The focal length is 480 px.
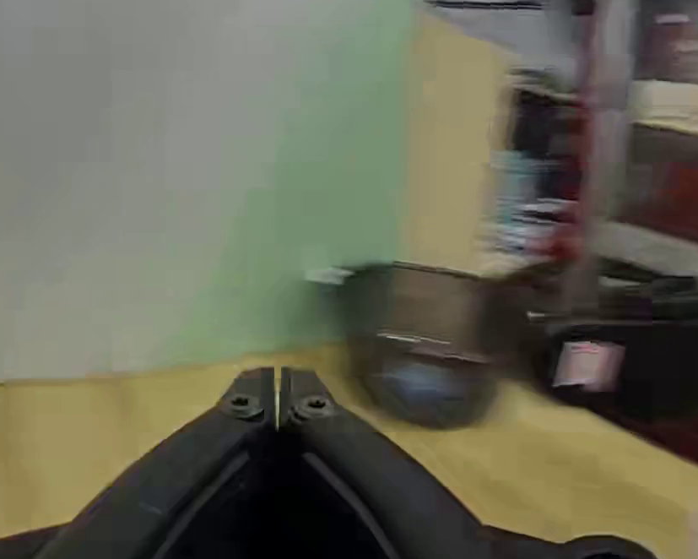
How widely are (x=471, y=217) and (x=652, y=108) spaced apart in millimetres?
633

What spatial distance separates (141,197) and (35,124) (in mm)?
175

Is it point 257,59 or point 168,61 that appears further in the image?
point 257,59

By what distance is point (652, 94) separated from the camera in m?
1.107

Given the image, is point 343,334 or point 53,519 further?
point 343,334

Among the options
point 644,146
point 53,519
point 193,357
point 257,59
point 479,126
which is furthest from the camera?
point 644,146

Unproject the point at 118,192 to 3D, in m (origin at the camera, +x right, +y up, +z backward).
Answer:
(-0.306, 0.107, -0.582)

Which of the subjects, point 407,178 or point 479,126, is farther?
point 479,126

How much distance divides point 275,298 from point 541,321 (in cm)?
46.4

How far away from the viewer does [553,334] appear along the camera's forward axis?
78.5 centimetres

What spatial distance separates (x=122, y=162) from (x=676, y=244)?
1.333 meters

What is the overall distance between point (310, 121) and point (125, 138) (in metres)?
0.294

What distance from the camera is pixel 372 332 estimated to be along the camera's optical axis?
2.362 feet

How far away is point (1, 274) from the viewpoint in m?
0.519

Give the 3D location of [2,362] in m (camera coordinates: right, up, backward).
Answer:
(-0.470, -0.144, -0.553)

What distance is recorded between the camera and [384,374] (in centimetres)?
71.8

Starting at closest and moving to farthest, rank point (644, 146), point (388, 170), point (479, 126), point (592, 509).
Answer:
point (592, 509) → point (388, 170) → point (479, 126) → point (644, 146)

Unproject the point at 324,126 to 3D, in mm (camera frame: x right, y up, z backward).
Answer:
(-37, 246, -745)

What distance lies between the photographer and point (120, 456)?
21.30 inches

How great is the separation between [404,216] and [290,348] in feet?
1.057

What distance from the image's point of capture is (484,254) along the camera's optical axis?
118.7cm

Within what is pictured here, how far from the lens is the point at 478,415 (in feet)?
2.235

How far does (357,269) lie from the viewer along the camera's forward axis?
87.3 cm
